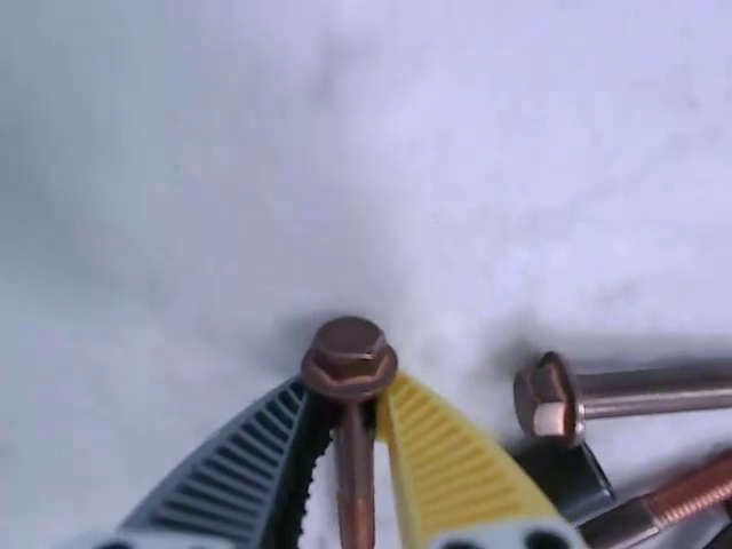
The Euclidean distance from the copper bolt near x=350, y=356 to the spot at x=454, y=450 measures 1.1 inches.
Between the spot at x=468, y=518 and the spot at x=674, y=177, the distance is 3.1 inches.
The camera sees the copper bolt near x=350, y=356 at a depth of 4.2 inches.
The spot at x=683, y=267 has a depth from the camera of 4.5 inches.
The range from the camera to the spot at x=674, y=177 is 4.2 inches.
